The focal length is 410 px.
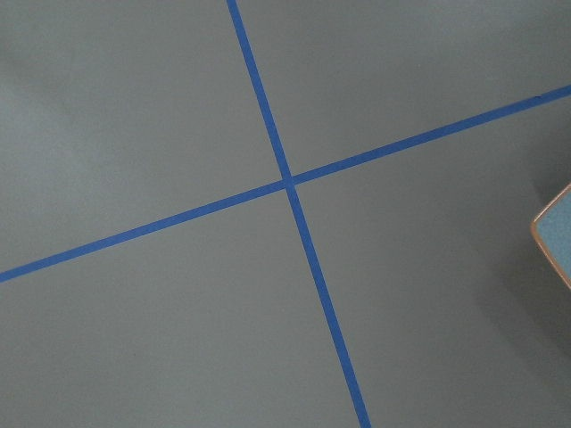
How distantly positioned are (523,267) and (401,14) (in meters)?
0.29

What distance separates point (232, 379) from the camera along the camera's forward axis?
1.371 ft

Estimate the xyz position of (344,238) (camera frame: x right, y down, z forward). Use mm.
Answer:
(60, 23, 422)

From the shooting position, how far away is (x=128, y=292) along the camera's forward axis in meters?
0.44

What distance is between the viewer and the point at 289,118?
17.42 inches

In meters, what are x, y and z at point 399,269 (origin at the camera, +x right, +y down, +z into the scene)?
(0.113, 0.054, 0.412)

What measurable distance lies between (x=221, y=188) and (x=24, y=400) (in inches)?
12.16

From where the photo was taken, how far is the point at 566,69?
0.42m

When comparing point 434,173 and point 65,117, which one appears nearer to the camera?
point 434,173

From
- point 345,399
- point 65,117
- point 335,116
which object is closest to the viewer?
point 345,399

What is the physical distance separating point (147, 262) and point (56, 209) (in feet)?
0.40

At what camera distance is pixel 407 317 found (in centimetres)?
40.7

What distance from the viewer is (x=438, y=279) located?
0.41 m

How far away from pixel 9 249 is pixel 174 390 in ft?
0.80

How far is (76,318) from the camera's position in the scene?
0.44m

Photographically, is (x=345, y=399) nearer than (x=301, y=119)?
Yes

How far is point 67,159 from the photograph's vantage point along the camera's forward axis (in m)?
0.47

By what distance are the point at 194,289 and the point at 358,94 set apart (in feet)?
0.88

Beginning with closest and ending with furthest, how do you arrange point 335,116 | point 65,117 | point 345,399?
point 345,399 → point 335,116 → point 65,117

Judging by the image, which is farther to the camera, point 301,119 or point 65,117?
point 65,117

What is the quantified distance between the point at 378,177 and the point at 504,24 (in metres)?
0.21

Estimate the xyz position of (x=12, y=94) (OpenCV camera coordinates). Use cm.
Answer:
(-31.9, -14.1, 48.2)

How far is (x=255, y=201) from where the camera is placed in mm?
436
